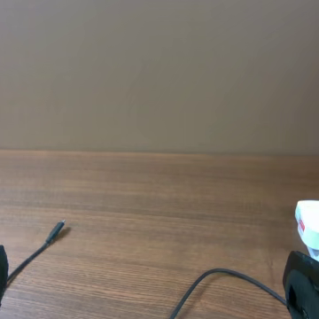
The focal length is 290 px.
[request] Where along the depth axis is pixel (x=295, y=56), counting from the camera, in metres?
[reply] 0.524 m
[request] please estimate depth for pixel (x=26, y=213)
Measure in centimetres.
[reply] 44.8 cm
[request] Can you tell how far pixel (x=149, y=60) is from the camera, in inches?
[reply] 22.2 in
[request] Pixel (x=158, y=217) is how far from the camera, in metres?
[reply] 0.427 m
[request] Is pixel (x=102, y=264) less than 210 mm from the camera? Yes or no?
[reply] no
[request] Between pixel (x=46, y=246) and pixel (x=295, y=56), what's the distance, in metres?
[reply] 0.518 m
